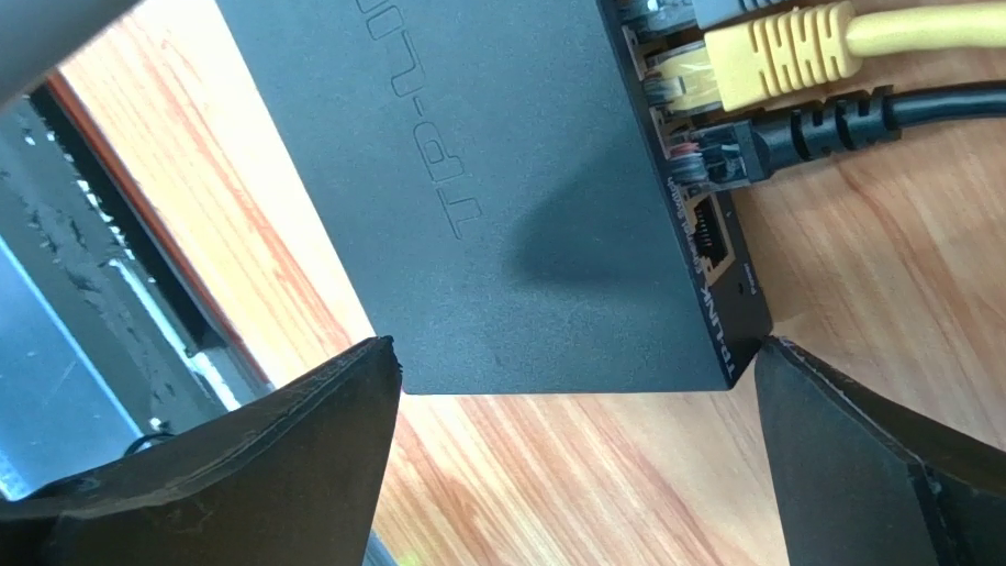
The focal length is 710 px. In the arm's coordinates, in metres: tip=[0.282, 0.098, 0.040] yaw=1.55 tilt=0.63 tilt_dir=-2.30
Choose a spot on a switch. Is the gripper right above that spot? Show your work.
Switch: pixel (492, 130)
Where the gripper would land: (572, 357)
Offset right in the picture ~ -0.017 m
Offset up in the picture ~ 0.048 m
Picture right, in the arm's axes = (cos(yaw), sin(yaw)) = (cos(1.55), sin(1.55)) = (0.021, 1.000)
Picture up, in the arm's axes = (-sin(yaw), cos(yaw)) = (-1.000, 0.021)
Move = offset right * picture right + offset up * picture up = -0.017 * (0.021, 1.000) + 0.048 * (-1.000, 0.021) = (-0.048, -0.016) m
Goal = tip + move = (0.282, 0.098) + (-0.048, -0.016) = (0.234, 0.082) m
Length of the move = sqrt((-0.048)**2 + (-0.016)**2) = 0.051 m
Lined up (within 0.02 m)? 0.051 >= 0.02, so no
